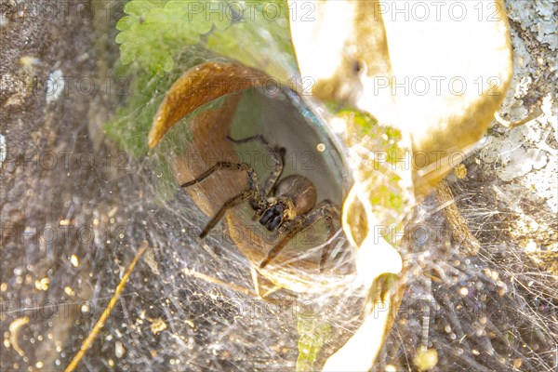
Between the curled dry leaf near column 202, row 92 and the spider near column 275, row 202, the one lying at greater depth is the spider.
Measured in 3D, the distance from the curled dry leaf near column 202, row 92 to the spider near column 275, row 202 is 4.4 centimetres.
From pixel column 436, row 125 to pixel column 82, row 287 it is 8.9 centimetres.
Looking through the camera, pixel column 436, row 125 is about 15.1 centimetres away.
